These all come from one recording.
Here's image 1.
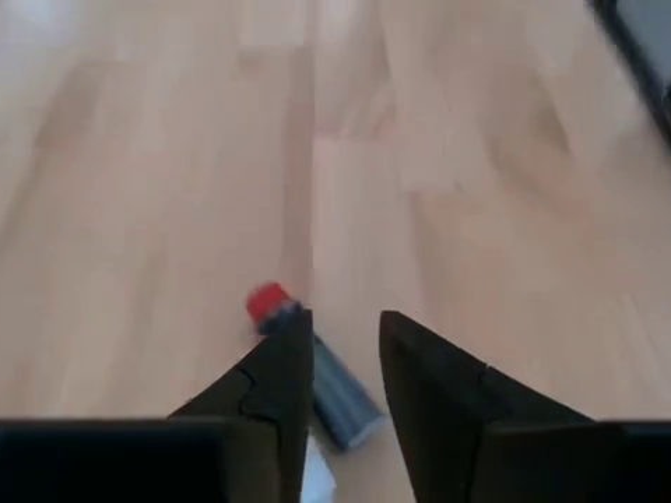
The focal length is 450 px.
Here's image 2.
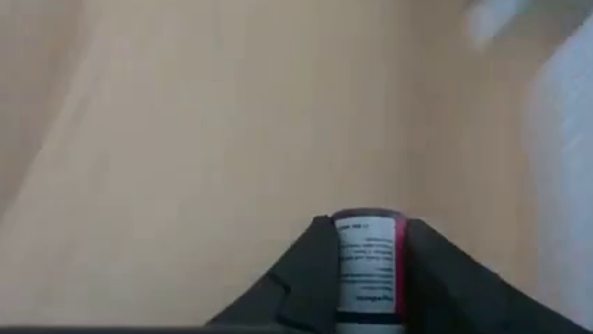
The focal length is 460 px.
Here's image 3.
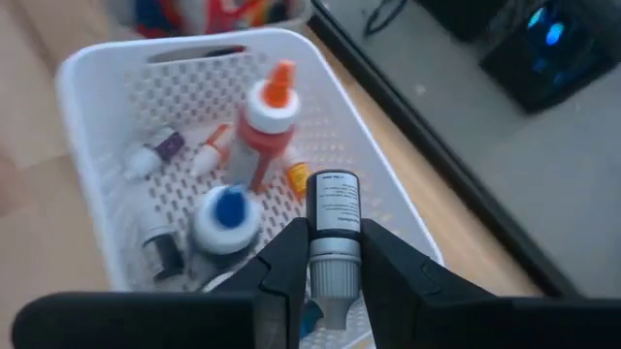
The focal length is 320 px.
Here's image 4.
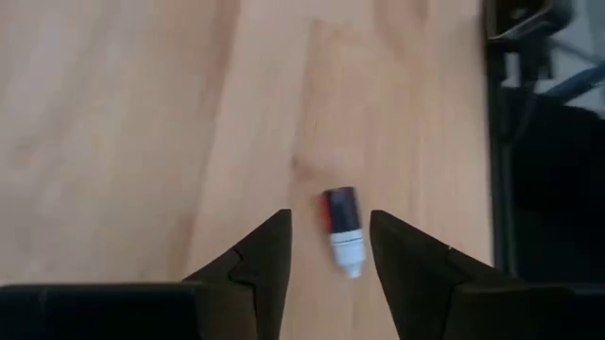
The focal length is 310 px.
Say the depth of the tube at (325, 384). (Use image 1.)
158 mm or so.
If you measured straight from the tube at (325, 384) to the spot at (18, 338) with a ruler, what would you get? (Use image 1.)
About 121 mm apart.
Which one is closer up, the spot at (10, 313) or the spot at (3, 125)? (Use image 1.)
Going with the spot at (10, 313).
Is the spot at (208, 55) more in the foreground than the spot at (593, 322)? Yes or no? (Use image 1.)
No
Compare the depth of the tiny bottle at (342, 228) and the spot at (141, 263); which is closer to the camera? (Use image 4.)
The spot at (141, 263), by the look of it.
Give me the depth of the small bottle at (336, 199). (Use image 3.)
About 97 mm.
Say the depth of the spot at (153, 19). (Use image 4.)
Close to 171 mm.
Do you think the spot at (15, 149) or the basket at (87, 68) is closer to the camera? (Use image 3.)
the basket at (87, 68)
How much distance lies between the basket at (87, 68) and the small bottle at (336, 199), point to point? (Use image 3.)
approx 150 mm
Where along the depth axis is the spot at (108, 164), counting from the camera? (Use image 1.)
Its depth is about 221 mm.
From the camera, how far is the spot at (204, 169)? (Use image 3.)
Around 232 mm.
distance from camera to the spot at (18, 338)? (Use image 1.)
The camera is 168 mm from the spot at (18, 338).
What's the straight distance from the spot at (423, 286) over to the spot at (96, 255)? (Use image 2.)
Approximately 81 mm.
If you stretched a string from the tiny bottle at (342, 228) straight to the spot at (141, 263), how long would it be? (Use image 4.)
Close to 101 mm.
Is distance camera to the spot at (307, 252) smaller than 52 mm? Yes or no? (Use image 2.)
No
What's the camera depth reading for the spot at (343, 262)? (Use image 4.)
The spot at (343, 262) sits about 167 mm away.
